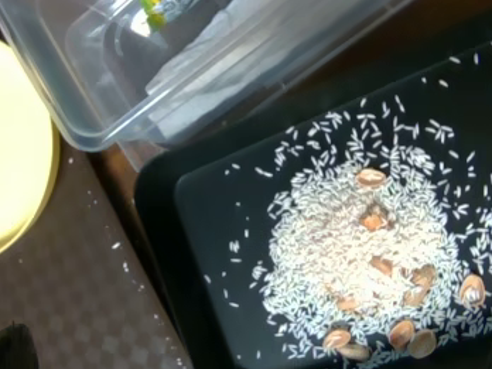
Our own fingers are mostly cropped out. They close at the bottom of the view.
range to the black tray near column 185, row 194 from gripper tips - 24 cm
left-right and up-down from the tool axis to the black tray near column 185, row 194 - 5 cm to the left, 6 cm down
